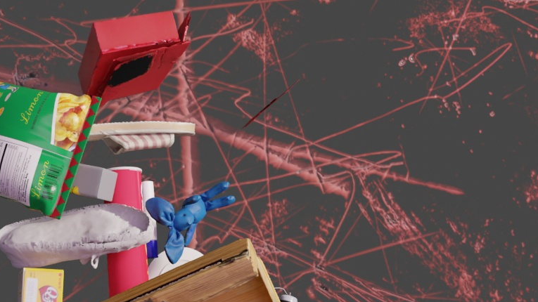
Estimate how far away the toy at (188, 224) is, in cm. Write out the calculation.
Opposite edges: (151, 216), (229, 183)
True size ~ 14.7 cm
Size in pixels = sqrt((229 - 151)**2 + (216 - 183)**2) = 85 px
Focal length ~ 650 px
Distance from the camera = focal length * true size / size in pixels = 650 * 14.7 / 85 = 112.4 cm
